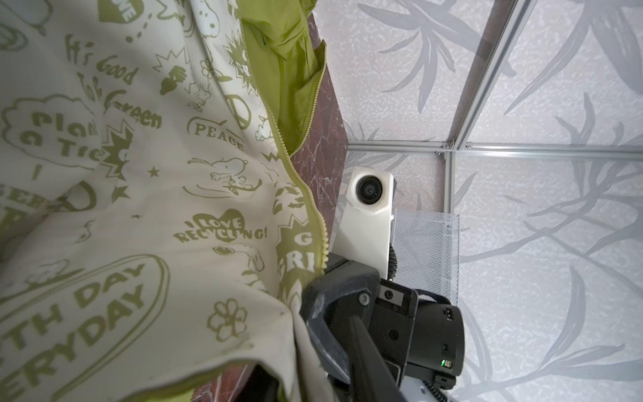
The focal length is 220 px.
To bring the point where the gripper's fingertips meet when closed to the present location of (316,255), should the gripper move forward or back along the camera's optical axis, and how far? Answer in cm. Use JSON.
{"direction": "forward", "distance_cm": 1.9}

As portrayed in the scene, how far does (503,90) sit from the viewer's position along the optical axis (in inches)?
23.09

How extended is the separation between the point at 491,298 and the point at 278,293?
792mm

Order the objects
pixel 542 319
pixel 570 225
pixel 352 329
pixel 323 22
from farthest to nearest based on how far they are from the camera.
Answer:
pixel 570 225 > pixel 542 319 > pixel 323 22 > pixel 352 329

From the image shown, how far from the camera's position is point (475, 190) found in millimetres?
762

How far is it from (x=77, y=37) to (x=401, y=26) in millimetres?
573

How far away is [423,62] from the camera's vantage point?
567mm

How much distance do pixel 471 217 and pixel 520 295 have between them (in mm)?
236

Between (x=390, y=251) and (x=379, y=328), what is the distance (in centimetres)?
6.0

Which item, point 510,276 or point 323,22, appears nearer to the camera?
point 323,22

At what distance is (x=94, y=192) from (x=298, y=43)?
1.054 feet

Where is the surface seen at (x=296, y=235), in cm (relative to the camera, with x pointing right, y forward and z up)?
(-1.2, 11.8, -1.7)

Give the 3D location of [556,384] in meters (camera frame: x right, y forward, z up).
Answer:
(0.592, 0.564, -0.432)

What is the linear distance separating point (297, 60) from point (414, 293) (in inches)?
14.18

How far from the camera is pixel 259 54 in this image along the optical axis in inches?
11.48

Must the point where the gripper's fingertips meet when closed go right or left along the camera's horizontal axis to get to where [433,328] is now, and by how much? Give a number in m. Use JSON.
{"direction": "right", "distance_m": 0.103}

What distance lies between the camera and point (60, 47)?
3.90 inches

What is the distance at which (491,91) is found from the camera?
0.559 m

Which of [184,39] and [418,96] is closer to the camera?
[184,39]

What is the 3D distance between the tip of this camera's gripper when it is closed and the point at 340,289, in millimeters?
26

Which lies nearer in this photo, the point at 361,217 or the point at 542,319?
the point at 361,217

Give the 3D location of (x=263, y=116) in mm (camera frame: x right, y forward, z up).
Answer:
(-48, 188, 65)

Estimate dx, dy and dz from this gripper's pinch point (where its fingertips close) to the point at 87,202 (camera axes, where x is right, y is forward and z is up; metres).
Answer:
(-0.127, 0.029, 0.050)

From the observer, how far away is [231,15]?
0.199 m

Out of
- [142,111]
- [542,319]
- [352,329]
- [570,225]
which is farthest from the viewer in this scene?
[570,225]

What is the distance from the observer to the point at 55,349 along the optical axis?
0.066 meters

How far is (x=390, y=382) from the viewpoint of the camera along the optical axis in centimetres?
6.3
